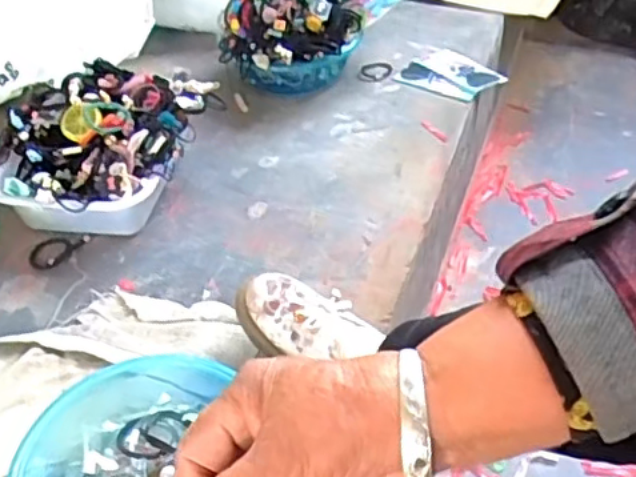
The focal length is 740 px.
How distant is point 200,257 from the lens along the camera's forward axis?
0.919m

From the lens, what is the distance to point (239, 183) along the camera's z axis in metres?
1.022

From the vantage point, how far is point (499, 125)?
1.441 meters

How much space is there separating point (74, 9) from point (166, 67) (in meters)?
0.178

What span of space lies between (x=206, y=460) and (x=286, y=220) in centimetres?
65.9

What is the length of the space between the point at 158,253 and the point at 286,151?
0.263m

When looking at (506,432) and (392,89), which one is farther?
(392,89)

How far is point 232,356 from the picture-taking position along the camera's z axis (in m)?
0.789

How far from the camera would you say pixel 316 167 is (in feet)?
3.447

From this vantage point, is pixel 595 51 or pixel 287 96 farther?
pixel 595 51

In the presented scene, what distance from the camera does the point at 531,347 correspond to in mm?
284

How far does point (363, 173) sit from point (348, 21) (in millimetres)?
271

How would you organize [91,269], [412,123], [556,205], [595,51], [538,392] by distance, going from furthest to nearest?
1. [595,51]
2. [556,205]
3. [412,123]
4. [91,269]
5. [538,392]

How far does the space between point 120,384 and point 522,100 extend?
1055 mm

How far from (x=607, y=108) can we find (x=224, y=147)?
790 mm

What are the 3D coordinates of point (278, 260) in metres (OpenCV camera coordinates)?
(-0.049, 0.027, 0.898)

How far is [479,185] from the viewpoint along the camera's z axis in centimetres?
130.8

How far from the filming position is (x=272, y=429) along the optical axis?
290 mm

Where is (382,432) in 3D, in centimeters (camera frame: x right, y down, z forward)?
(2.4, 7.4, 28.2)

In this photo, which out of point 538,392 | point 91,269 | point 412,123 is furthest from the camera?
point 412,123

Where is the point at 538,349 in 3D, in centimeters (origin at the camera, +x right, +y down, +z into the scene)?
(8.4, 4.2, 28.3)

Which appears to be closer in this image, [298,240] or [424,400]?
[424,400]

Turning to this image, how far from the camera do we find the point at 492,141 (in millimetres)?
1414
